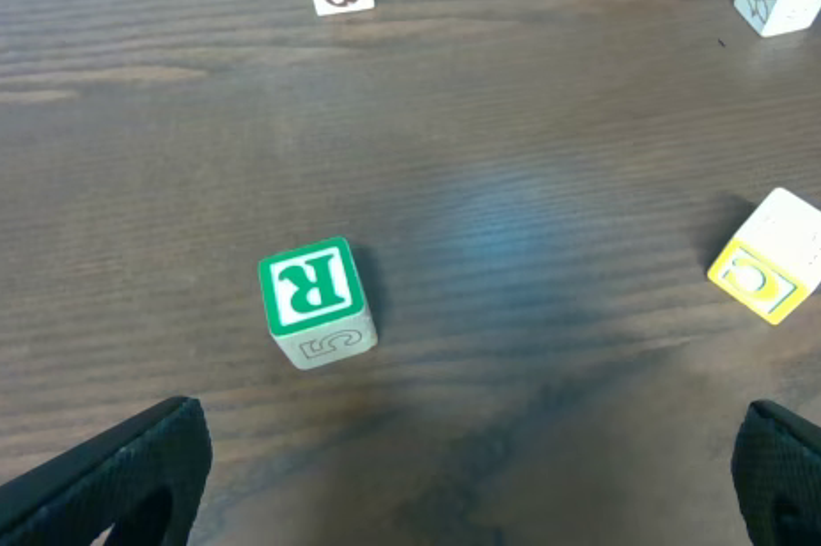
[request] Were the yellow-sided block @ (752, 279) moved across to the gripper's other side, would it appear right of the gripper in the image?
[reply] No
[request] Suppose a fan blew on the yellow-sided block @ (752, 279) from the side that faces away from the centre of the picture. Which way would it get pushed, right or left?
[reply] Left
